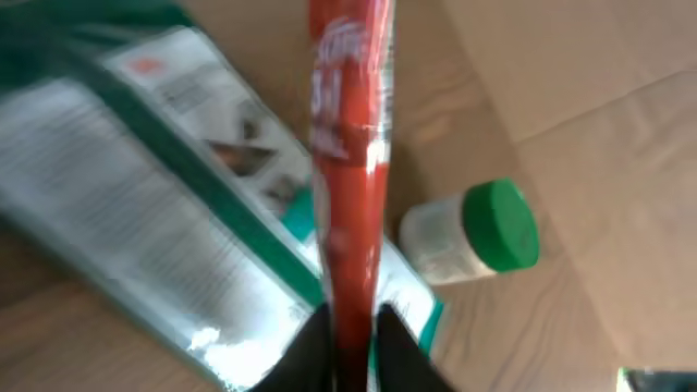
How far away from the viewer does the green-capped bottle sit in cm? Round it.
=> 23 centimetres.
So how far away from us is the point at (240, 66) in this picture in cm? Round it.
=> 23 centimetres.
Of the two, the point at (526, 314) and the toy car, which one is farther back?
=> This photo doesn't show any toy car.
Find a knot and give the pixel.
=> I don't see the knot anywhere in the frame.
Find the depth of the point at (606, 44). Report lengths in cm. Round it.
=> 43 centimetres.
